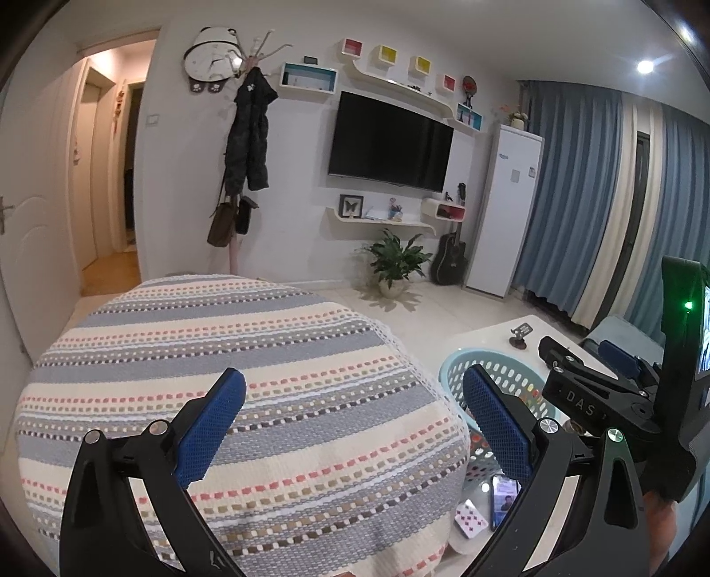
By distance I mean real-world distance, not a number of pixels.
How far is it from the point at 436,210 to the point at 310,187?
3.621 ft

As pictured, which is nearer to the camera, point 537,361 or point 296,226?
point 537,361

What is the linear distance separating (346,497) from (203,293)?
0.39 m

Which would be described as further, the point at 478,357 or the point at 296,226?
the point at 296,226

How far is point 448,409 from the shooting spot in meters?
0.31

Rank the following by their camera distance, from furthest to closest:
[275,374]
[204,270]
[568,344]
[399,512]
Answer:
[204,270], [568,344], [275,374], [399,512]

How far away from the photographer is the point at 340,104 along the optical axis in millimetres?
1567

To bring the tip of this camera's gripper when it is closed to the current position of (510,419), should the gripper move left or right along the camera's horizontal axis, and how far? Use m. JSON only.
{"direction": "right", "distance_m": 0.053}

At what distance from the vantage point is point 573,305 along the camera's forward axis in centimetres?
209.5

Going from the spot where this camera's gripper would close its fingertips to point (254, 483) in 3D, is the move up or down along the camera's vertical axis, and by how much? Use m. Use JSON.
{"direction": "down", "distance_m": 0.127}

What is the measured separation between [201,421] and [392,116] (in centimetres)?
221.5

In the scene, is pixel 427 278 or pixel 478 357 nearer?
pixel 478 357

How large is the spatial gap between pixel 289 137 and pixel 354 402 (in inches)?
71.56

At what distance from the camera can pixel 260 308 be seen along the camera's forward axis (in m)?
0.42

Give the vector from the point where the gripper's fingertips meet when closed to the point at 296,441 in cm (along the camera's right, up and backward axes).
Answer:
(-5.7, -10.9, -10.4)

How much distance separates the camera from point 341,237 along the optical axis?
6.975 ft

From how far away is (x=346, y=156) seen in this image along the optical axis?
5.827 feet

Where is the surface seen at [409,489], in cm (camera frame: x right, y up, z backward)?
(5.1, -18.6, -20.8)

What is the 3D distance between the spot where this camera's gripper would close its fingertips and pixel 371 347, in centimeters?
26.4

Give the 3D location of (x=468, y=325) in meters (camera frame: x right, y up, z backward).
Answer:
(0.895, -0.247, -2.030)

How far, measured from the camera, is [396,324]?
1.91 meters

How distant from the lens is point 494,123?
7.333 feet

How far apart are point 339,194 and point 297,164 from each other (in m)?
0.40

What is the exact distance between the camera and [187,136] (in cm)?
128.7

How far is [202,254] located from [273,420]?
1794 millimetres

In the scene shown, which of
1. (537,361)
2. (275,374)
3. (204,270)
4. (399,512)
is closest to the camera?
(399,512)

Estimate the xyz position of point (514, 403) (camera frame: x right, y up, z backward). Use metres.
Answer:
(0.057, -0.040, -0.081)
